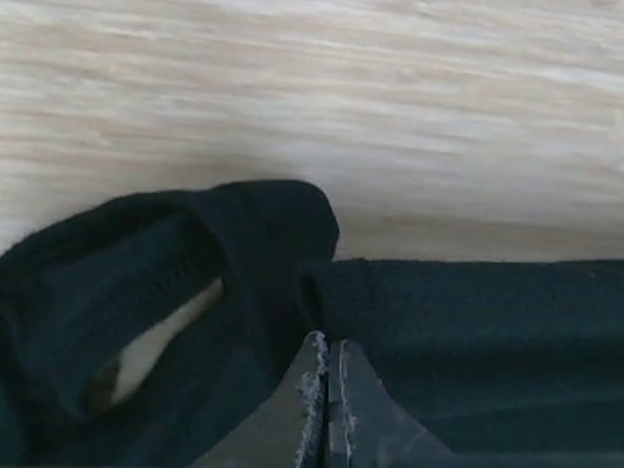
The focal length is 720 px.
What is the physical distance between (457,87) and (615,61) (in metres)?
0.06

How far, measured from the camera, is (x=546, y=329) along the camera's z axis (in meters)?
0.21

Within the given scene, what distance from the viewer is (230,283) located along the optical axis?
0.22 m

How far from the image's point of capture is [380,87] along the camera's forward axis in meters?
0.24

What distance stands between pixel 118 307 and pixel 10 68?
0.255 feet

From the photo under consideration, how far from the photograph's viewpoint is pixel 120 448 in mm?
220

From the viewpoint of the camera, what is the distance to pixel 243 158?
231 mm

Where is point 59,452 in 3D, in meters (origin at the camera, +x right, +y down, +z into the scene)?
(-0.076, 0.066, 0.219)

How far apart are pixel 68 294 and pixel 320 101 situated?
0.319ft

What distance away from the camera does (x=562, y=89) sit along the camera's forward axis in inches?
9.65

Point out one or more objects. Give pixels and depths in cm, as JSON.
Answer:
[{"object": "strap", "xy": [129, 307], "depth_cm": 21.9}]

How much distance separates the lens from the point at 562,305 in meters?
0.21

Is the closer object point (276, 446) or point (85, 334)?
point (276, 446)

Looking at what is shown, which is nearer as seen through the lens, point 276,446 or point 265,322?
point 276,446

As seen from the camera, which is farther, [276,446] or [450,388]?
[450,388]

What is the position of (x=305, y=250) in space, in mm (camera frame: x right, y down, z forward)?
(-2, 5, 224)

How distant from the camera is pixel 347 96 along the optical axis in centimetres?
23.5

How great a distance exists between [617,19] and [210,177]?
15.0 cm
